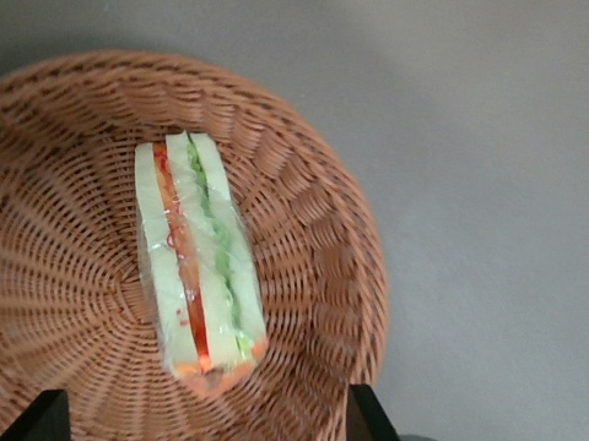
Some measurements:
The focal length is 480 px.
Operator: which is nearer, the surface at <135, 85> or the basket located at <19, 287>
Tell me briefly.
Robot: That would be the surface at <135, 85>.
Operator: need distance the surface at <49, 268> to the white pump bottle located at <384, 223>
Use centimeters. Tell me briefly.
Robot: No white pump bottle in view, so I can't say.
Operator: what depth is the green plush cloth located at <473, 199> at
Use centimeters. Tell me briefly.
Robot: This photo doesn't show any green plush cloth.
